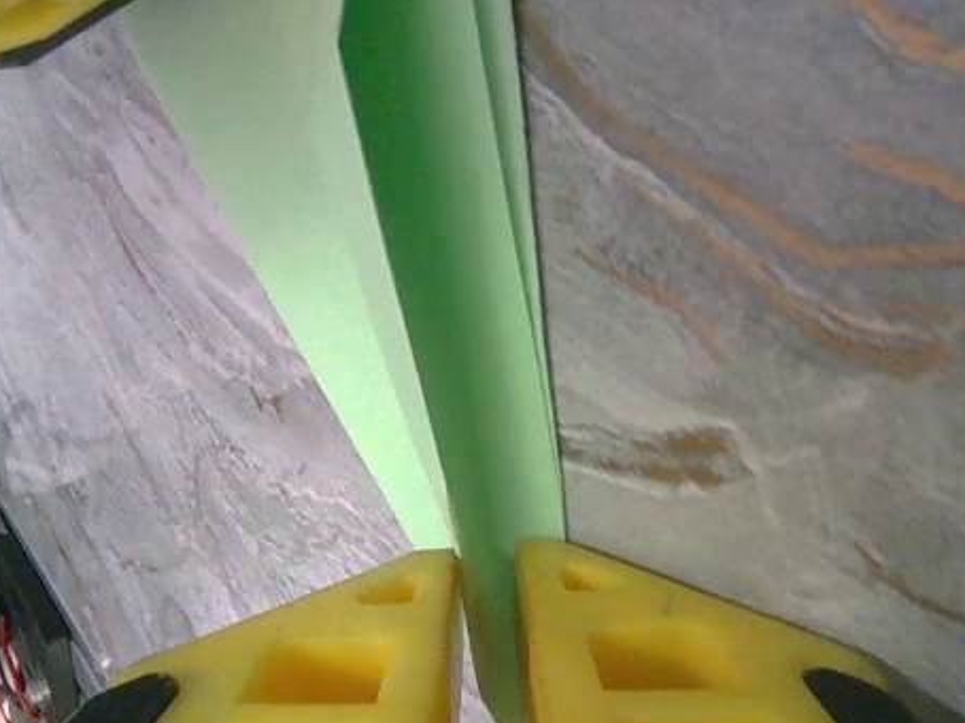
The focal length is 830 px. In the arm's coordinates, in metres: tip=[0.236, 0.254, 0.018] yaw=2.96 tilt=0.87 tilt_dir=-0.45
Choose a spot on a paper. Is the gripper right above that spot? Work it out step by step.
Paper: at (438, 188)
Spot straight below the gripper: (503, 579)
Offset right in the picture ≈ -0.010 m
Offset up in the picture ≈ 0.044 m
Picture right, in the arm's axes = (cos(yaw), sin(yaw)) = (cos(2.96), sin(2.96)) = (-0.984, 0.181)
Picture up, in the arm's axes = (-sin(yaw), cos(yaw)) = (-0.181, -0.984)
Move = offset right · picture right + offset up · picture up = -0.010 · (-0.984, 0.181) + 0.044 · (-0.181, -0.984) = (0.002, -0.045) m
Goal = tip + move = (0.236, 0.254) + (0.002, -0.045) = (0.238, 0.209) m
Length of the move = √(0.002² + (-0.045)²) = 0.045 m
Lined up (within 0.02 m)? 0.045 ≥ 0.02, so no
